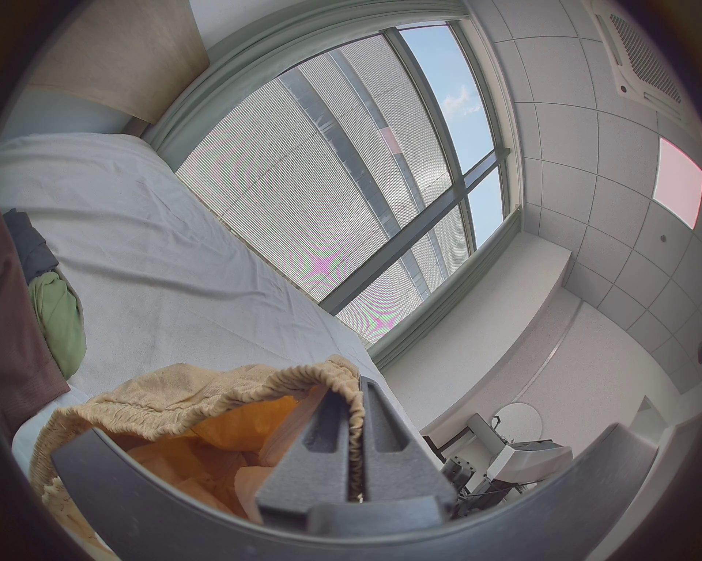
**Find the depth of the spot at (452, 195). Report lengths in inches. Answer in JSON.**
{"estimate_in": 59.3}

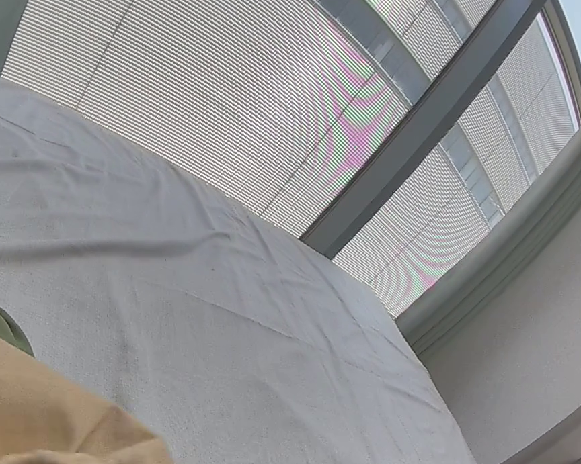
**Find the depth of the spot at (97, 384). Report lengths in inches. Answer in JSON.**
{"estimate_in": 9.7}

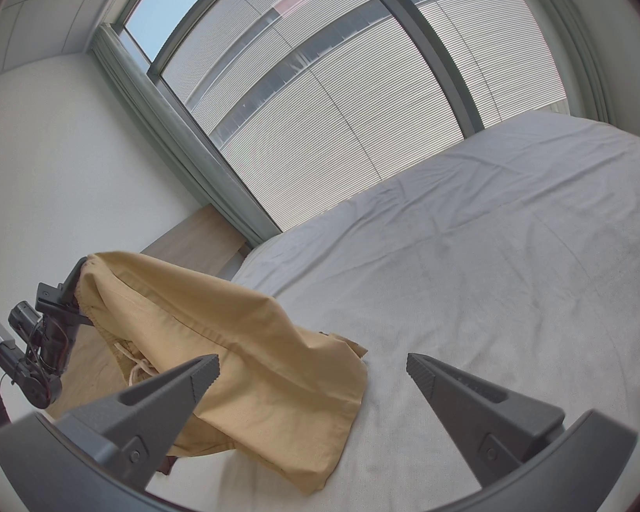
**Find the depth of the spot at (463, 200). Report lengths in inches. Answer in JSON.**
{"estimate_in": 18.2}

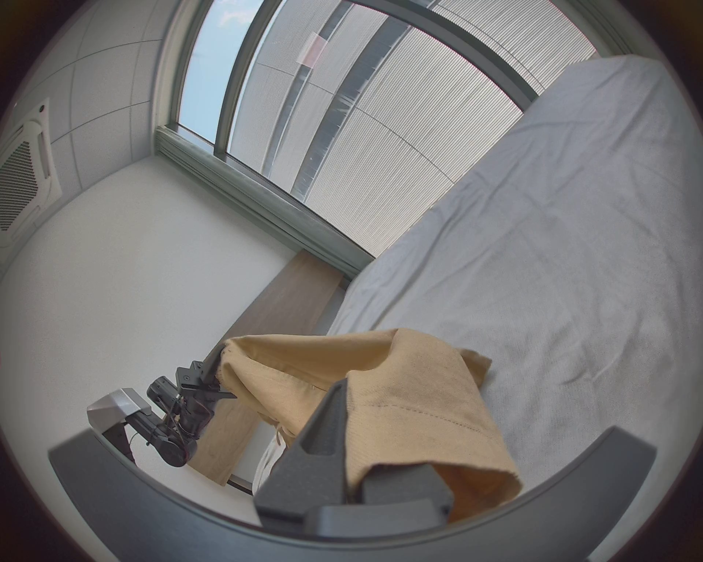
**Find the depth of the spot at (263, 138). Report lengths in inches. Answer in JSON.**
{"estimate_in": 44.6}

